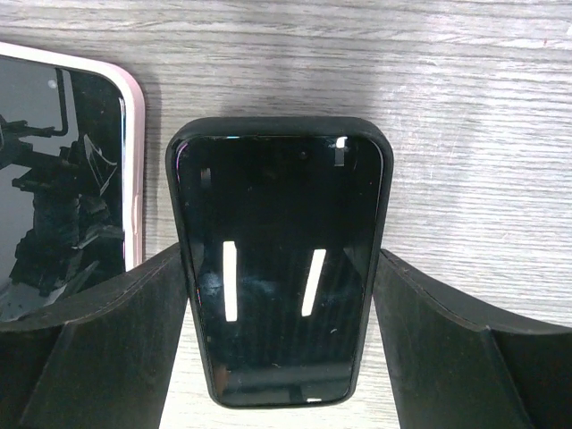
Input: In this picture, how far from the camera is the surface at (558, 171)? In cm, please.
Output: 14
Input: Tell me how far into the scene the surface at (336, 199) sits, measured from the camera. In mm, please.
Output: 121
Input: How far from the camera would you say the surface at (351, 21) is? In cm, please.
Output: 12
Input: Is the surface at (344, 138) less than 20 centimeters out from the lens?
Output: Yes.
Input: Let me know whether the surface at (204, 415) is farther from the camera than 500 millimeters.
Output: No.
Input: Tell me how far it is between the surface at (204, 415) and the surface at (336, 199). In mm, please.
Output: 162
